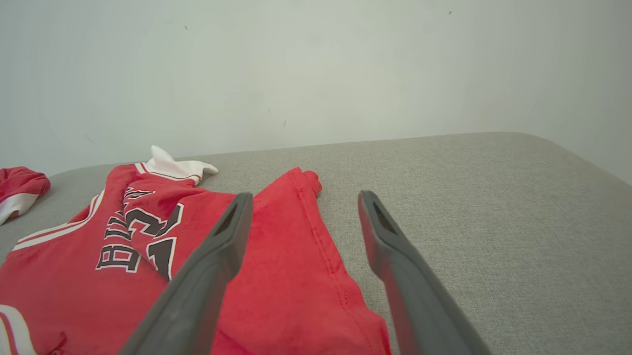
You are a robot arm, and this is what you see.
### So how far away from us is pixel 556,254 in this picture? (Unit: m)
The camera is 0.213 m from pixel 556,254.

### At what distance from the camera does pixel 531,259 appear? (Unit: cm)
It's roughly 21.2 cm from the lens.

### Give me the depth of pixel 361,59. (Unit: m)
Its depth is about 0.603 m.

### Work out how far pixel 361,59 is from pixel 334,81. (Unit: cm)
I'd say 7.5 cm.

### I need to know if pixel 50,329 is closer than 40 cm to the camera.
Yep.

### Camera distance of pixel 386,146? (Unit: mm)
Its depth is about 456 mm.

